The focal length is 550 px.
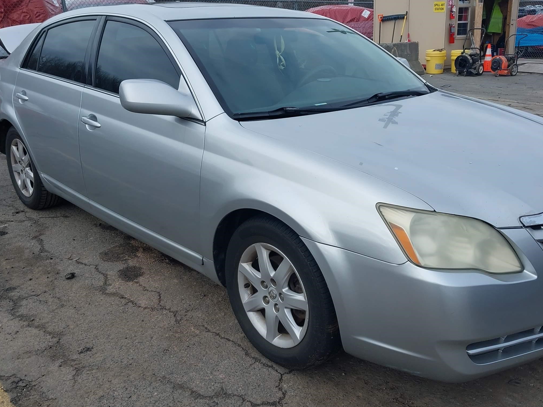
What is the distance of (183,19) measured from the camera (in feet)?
10.9

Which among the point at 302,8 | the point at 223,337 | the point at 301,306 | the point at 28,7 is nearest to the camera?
the point at 301,306

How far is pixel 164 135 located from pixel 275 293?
3.63 feet

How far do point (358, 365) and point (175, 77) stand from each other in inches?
72.3

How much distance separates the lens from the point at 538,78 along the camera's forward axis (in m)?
14.4

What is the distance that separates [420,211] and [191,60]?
1.59 m

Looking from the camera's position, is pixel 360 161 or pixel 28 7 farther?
pixel 28 7

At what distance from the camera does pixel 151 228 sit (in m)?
3.36

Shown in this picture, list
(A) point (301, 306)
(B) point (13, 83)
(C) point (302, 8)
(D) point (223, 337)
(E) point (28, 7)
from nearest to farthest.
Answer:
(A) point (301, 306)
(D) point (223, 337)
(B) point (13, 83)
(E) point (28, 7)
(C) point (302, 8)

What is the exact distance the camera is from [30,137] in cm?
444

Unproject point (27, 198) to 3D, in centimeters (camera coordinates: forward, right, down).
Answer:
(501, -217, -4)

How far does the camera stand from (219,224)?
2.80 m

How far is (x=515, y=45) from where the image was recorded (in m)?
18.4

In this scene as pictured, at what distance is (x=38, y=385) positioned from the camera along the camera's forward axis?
8.88 ft

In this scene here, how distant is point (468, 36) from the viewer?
636 inches

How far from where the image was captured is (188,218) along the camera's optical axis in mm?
2991

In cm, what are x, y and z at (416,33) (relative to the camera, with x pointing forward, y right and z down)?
(1632, 437, -512)

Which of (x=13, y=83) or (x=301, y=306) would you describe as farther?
(x=13, y=83)

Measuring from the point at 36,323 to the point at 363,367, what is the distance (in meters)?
1.88

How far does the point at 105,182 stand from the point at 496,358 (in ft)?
8.41

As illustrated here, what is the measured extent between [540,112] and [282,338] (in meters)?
8.27

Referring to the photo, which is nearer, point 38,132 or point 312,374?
point 312,374

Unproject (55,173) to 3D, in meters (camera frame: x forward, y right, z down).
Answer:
(4.28, -1.64, -0.23)
